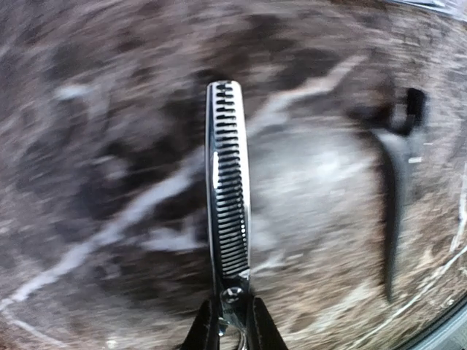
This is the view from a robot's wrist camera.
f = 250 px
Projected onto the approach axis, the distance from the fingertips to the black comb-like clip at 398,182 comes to 15mm.
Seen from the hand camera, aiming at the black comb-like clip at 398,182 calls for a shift up.
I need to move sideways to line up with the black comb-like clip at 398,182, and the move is 67mm to the right.
